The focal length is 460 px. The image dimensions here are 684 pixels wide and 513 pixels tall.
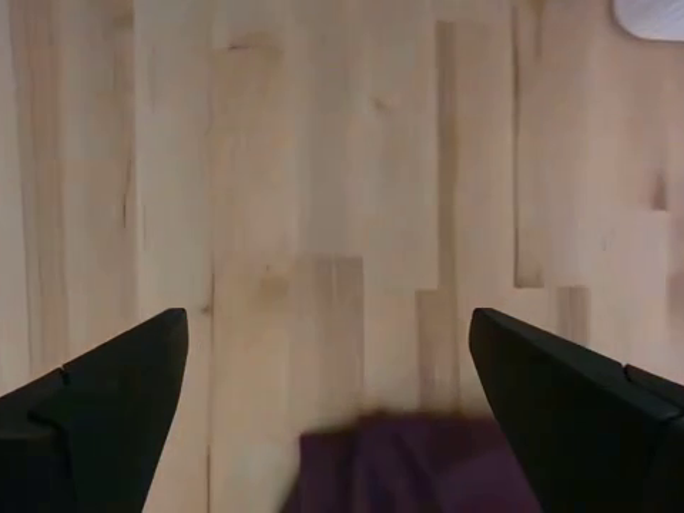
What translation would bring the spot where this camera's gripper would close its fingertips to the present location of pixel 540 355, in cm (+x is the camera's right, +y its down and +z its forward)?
(3.5, -0.1, -2.4)

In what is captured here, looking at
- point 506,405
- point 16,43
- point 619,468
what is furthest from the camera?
point 16,43

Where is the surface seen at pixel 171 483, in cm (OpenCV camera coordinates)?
(-10.3, 13.7, 26.9)

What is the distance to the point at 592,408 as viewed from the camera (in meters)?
0.07

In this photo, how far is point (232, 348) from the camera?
0.883 feet

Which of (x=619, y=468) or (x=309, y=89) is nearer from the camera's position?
(x=619, y=468)

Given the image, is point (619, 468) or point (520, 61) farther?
point (520, 61)

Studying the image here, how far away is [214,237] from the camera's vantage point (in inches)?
10.49

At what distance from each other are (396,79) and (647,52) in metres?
0.14

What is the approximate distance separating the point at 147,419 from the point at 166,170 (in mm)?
213

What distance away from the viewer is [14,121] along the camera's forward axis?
0.26 m

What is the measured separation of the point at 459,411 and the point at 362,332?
73 mm

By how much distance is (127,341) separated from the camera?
0.267ft

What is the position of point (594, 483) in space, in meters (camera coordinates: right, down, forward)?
(0.039, 0.035, 0.075)

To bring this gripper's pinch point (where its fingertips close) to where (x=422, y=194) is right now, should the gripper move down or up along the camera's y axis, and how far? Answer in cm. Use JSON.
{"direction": "up", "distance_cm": 5.4}

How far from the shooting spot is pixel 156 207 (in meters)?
0.26

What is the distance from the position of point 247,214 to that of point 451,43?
0.15 metres

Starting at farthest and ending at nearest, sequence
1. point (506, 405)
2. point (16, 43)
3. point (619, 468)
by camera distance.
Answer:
point (16, 43), point (506, 405), point (619, 468)

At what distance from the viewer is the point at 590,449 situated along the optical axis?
7.6 centimetres

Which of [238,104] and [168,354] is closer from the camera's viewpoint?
[168,354]

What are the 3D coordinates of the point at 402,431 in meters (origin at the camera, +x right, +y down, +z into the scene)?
(0.035, 0.102, 0.274)

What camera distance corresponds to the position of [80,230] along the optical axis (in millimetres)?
262

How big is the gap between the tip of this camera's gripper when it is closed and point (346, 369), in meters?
0.17

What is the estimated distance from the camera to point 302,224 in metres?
0.27

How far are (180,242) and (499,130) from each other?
196 millimetres

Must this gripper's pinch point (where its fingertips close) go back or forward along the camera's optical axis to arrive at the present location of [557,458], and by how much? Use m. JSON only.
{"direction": "back", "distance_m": 0.027}

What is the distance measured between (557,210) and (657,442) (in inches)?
9.22
